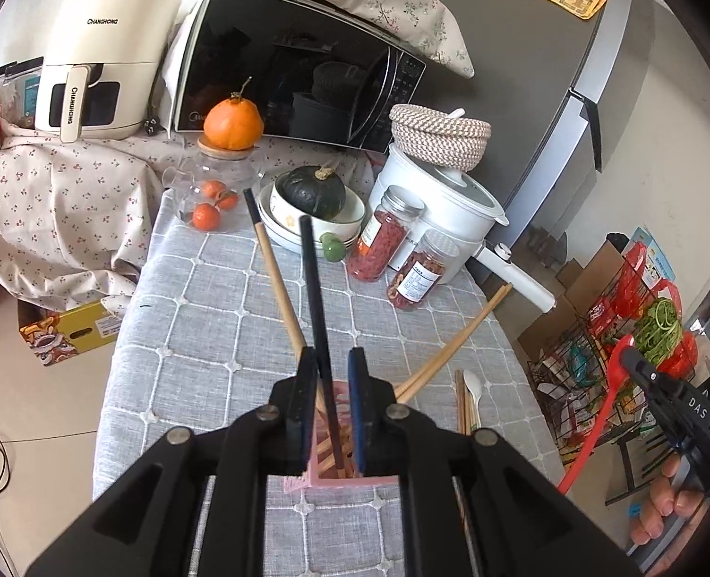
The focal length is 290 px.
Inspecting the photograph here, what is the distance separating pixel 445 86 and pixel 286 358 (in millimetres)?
765

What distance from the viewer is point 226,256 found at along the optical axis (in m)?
0.365

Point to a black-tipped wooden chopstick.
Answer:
(273,270)

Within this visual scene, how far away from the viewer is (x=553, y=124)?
45.3cm

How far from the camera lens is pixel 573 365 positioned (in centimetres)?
52.3

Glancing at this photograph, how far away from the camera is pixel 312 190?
395mm

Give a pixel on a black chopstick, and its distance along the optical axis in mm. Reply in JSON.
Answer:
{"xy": [316, 308], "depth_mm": 137}

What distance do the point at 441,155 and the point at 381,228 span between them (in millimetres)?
150

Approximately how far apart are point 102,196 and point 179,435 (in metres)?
0.457

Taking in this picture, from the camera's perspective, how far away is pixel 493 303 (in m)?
0.192

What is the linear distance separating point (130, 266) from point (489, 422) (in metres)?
0.650

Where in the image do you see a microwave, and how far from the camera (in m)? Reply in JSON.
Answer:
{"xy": [295, 67], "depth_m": 0.361}

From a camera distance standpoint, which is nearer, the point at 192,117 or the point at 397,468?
the point at 397,468

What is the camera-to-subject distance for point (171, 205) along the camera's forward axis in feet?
1.257

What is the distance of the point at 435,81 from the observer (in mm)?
634

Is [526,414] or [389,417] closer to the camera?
[389,417]

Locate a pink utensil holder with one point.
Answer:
[332, 464]

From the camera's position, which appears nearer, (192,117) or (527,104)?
(192,117)

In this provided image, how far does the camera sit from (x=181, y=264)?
320mm

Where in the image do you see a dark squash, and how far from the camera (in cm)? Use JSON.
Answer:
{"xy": [316, 192], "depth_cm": 39.6}

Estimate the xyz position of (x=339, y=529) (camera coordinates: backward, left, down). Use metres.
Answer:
(-0.192, 0.009, 0.214)

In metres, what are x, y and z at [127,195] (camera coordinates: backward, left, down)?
(-0.338, 0.356, -0.147)
